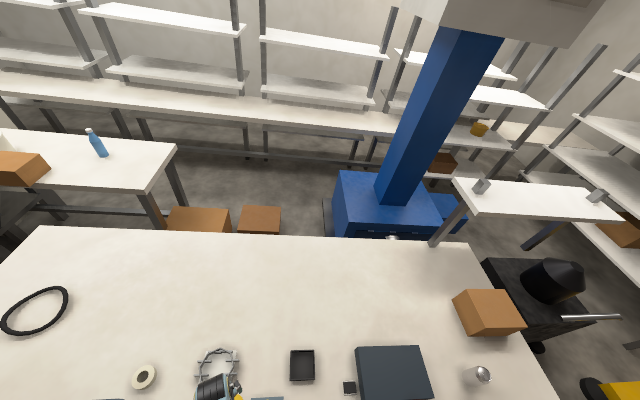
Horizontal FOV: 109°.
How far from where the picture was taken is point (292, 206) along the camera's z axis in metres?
2.719

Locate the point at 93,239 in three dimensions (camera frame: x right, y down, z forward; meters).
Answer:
(-1.178, 0.205, 1.206)

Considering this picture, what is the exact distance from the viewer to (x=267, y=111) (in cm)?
242.9

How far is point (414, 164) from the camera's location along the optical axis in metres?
1.826

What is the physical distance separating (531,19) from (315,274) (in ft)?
5.171

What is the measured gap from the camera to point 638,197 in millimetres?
2282

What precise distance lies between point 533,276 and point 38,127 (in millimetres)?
5626

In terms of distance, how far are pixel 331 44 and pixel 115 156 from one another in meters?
2.141

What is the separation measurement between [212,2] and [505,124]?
14.593 feet

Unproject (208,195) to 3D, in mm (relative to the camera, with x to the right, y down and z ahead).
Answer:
(-1274, -51, 2650)

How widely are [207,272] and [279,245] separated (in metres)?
0.389

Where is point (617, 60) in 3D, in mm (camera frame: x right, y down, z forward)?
(4001, -1876, 3118)

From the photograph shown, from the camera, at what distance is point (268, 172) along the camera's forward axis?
3.083m

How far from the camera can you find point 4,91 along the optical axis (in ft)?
6.570

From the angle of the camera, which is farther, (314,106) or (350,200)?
(314,106)

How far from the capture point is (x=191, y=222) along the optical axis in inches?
79.19

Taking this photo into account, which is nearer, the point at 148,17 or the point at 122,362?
the point at 122,362

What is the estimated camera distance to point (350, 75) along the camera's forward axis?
4109 millimetres

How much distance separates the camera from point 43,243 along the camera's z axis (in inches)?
45.43

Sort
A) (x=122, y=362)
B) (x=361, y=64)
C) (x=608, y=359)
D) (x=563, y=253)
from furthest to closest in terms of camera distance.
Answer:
(x=361, y=64) → (x=563, y=253) → (x=608, y=359) → (x=122, y=362)

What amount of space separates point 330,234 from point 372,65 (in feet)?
10.558

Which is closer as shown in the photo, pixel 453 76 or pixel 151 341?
pixel 151 341

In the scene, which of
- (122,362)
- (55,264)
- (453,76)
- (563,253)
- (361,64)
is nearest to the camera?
(122,362)
